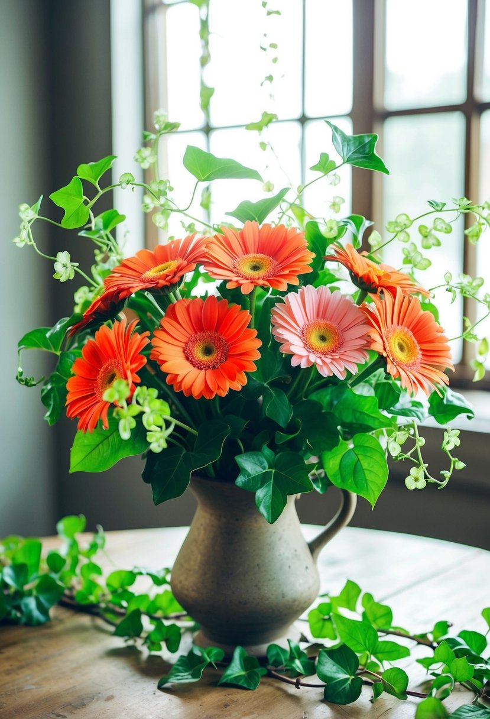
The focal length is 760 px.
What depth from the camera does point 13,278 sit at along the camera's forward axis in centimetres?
234

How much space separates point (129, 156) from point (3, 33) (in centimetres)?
50

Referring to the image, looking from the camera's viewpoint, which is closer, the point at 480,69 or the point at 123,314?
the point at 123,314

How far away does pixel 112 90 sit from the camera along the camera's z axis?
233cm

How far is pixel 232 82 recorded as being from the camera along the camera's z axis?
7.54 ft

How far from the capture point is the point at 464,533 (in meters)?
1.76

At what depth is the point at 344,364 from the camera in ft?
2.10

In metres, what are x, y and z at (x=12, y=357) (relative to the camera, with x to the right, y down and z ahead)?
(-0.72, -0.01, 2.35)

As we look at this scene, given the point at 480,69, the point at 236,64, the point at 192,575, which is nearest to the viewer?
the point at 192,575

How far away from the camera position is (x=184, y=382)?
24.3 inches

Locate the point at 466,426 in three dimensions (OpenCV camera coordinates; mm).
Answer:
(493, 148, 1681)

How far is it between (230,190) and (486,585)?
5.15ft

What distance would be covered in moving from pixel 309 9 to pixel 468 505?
137 cm

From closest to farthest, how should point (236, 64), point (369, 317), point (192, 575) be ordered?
point (369, 317) < point (192, 575) < point (236, 64)

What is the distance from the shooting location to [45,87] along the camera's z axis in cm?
243

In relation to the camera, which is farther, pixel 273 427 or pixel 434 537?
pixel 434 537

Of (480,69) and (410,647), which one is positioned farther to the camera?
(480,69)

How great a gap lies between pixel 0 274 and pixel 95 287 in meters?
1.55

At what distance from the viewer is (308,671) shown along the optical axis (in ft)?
2.53

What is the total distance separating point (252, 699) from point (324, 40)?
1799mm

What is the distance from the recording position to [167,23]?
2.42m

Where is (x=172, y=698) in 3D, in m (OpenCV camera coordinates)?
(-0.07, 0.33, 0.73)

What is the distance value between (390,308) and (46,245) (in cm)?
199
